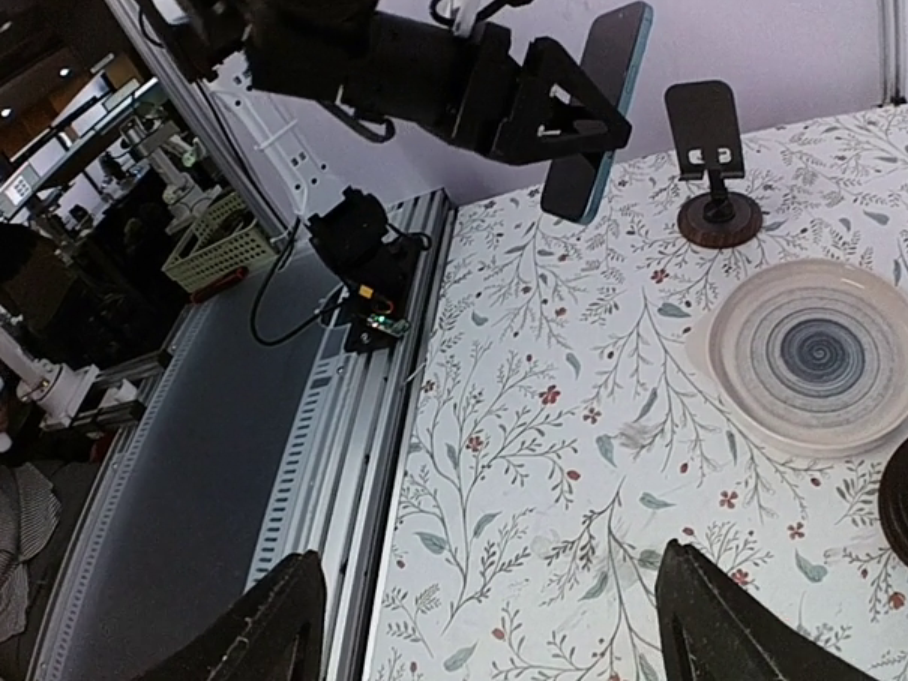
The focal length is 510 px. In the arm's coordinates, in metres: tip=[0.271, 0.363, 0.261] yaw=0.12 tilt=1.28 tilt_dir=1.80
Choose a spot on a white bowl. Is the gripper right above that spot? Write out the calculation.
White bowl: at (821, 359)
Where the gripper would land: (637, 676)
Error right in the picture: about 0.189 m
Error up in the picture: about 0.189 m
Picture right, in the arm's axes = (cos(yaw), sin(yaw)) = (cos(0.12), sin(0.12)) = (0.993, 0.120)
Picture up, in the arm's axes = (-sin(yaw), cos(yaw)) = (-0.120, 0.993)
Move = error right * picture right + error up * picture up = 0.189 * (0.993, 0.120) + 0.189 * (-0.120, 0.993) = (0.165, 0.210) m
Goal = tip + move = (0.271, 0.363) + (0.165, 0.210) = (0.436, 0.573) m
Distance to move = sqrt(0.165^2 + 0.210^2) = 0.267 m
Lined up (within 0.02 m)? 0.267 >= 0.02, so no
